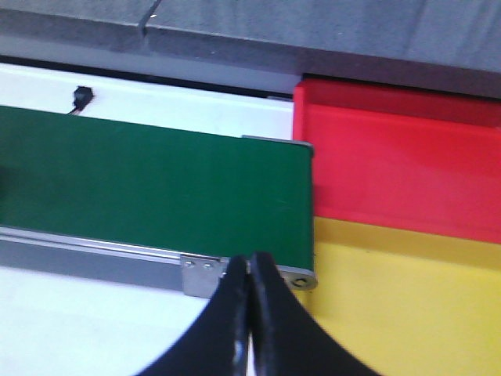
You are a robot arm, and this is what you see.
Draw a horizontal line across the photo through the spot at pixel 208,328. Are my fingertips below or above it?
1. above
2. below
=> 1
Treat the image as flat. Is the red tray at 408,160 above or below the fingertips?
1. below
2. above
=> 2
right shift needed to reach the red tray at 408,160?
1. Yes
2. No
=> 1
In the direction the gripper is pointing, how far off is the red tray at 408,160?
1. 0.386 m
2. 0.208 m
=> 1
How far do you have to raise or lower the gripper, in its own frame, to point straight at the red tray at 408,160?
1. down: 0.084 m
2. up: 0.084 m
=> 1
